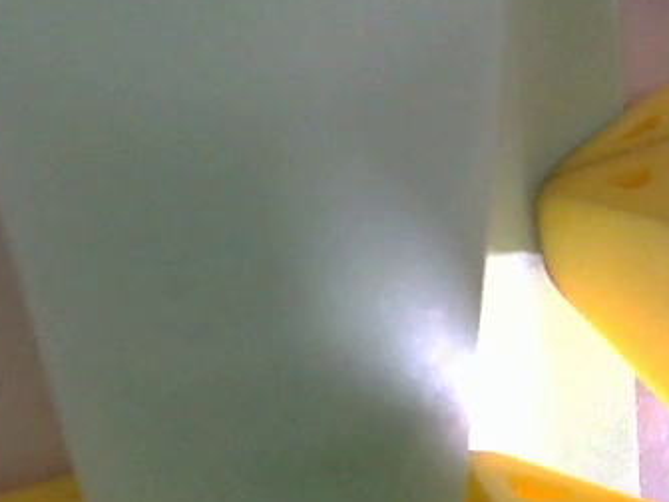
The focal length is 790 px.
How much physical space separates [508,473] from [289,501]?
3.4cm

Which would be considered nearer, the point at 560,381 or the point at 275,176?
the point at 275,176

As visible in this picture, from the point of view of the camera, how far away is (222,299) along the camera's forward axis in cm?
5.5

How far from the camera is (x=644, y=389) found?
12.6cm

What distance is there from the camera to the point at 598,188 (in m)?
0.090

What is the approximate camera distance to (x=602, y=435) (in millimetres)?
123

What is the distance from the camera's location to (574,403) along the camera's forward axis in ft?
0.387

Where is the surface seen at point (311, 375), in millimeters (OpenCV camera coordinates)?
(-2, 9, 57)

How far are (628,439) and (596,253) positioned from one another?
0.048 meters

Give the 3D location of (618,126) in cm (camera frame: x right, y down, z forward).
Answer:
(3.6, -1.6, 10.1)

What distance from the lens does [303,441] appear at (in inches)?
2.31

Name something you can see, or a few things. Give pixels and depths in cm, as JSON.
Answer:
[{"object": "paper", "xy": [261, 176], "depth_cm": 5.4}]

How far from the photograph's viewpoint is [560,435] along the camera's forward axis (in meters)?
0.119

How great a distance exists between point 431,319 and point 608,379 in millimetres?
68

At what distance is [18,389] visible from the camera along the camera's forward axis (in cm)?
7.9

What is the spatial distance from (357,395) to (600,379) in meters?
0.071

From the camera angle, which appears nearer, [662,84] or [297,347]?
[297,347]
